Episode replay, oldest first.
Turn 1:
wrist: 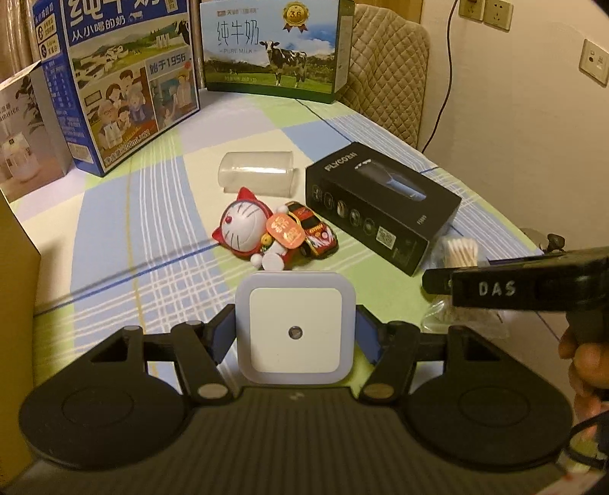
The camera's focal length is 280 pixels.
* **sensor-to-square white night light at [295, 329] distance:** 14.0cm
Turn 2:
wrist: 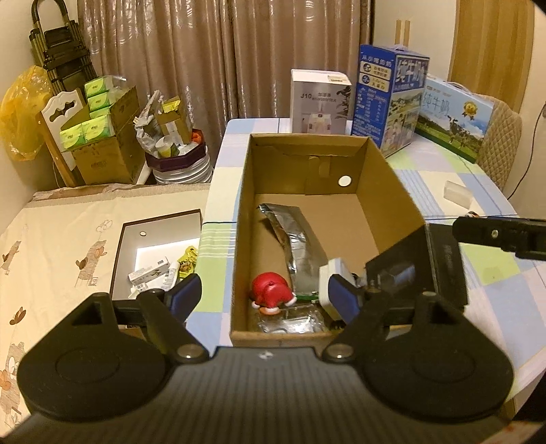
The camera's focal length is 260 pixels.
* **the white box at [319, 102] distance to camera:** 53.0cm
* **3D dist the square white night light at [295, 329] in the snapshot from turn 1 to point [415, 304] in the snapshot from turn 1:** 11.4cm
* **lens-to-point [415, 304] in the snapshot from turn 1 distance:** 20.4cm
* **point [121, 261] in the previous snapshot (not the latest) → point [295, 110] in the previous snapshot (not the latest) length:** 35.8cm
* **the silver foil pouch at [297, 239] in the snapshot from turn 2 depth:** 33.2cm
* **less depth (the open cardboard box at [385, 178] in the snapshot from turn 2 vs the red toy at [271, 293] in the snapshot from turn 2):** The red toy
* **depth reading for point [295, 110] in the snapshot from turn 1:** 44.2cm
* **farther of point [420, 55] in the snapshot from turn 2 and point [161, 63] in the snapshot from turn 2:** Point [161, 63] in the snapshot from turn 2
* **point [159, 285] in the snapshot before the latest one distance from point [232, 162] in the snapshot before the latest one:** 14.1cm
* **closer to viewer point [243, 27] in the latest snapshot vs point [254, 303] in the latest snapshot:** Point [254, 303] in the latest snapshot
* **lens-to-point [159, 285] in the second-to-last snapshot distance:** 21.2cm
